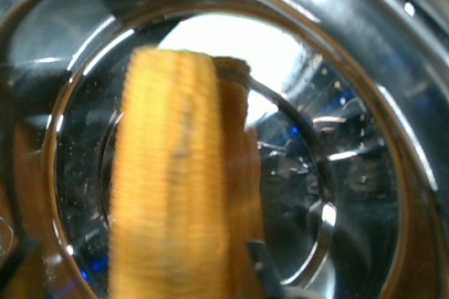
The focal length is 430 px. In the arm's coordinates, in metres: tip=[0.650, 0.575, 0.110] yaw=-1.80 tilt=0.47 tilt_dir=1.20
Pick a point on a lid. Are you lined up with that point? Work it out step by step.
Lid: pixel (384, 230)
Going straight down, the gripper lands at: (146, 258)
Error right in the picture: about 0.083 m
Error up in the picture: about -0.003 m
Picture right, in the arm's axes = (cos(yaw), sin(yaw)) = (cos(-1.80), sin(-1.80)) = (-0.227, -0.974)
Picture up, in the arm's axes = (-sin(yaw), cos(yaw)) = (0.974, -0.227)
Move = error right * picture right + error up * picture up = 0.083 * (-0.227, -0.974) + (-0.003) * (0.974, -0.227) = (-0.022, -0.080) m
Goal = tip + move = (0.650, 0.575) + (-0.022, -0.080) = (0.628, 0.495) m
Distance to move = sqrt((-0.022)^2 + (-0.080)^2) = 0.083 m
Lined up (within 0.02 m)? 0.083 >= 0.02, so no
